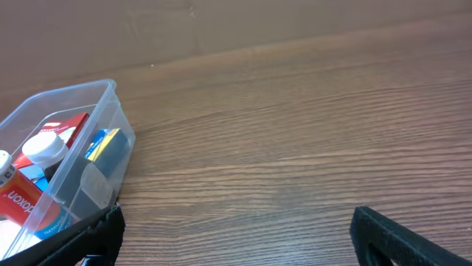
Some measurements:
Input: If I'm looking through this camera, how far away is the white cap located at (45,148) (centimeters)? No need to be exact. Write numbers in words.
Output: twenty-two centimetres
Input: Please report the left/right offset of the white cap located at (45,148) from the gripper. In centimeters, please. No need to be exact. Write numbers in words.
Output: seventeen centimetres to the left
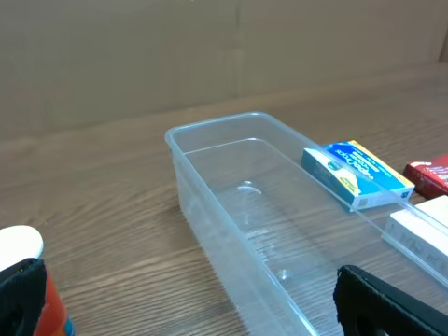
Input: If I'm looking through this camera, how far away is the red box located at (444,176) (centimeters)? No need to be exact. Write numbers in words.
Output: thirty-six centimetres
Input: Please report the left/right offset of the white cap from the gripper. In centimeters, please. No need to be exact. Write numbers in words.
Output: nine centimetres to the left
